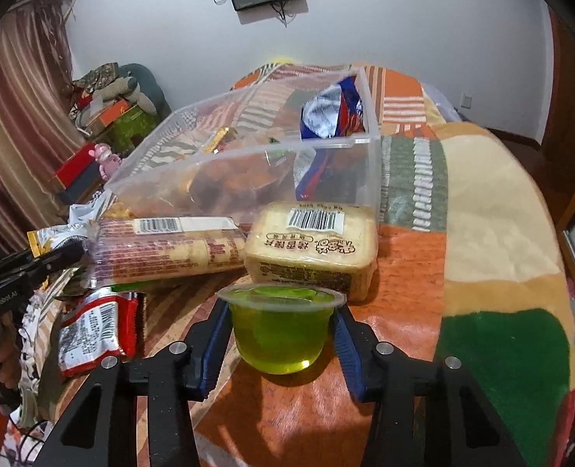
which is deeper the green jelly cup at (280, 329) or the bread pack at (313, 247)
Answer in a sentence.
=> Of the green jelly cup at (280, 329) and the bread pack at (313, 247), the one sitting further away is the bread pack.
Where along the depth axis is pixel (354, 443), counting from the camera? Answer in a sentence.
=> Looking through the camera, pixel (354, 443) is about 76 mm away.
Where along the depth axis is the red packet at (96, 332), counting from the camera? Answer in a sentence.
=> The distance between the camera and the red packet at (96, 332) comes out to 119 mm.
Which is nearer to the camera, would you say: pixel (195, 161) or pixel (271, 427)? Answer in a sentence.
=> Looking at pixel (195, 161) and pixel (271, 427), the camera sits closer to pixel (271, 427).
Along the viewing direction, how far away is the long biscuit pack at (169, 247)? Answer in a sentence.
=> The long biscuit pack at (169, 247) lies at roughly 127 mm from the camera.
